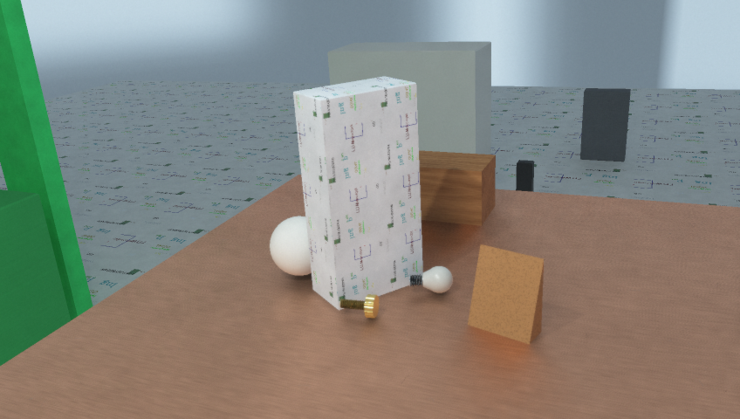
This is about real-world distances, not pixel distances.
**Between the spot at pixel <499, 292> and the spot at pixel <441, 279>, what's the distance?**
6.9 centimetres.

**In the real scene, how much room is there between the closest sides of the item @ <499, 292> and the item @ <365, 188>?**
7.6 centimetres.

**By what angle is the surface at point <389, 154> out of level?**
90°.

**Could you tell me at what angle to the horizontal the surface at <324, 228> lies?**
90°.

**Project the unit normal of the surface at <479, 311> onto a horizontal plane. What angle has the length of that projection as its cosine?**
19°.

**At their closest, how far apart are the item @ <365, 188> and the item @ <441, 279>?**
0.5 centimetres.

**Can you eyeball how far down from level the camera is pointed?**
21°.

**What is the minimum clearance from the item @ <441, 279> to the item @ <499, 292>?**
4.0 centimetres.

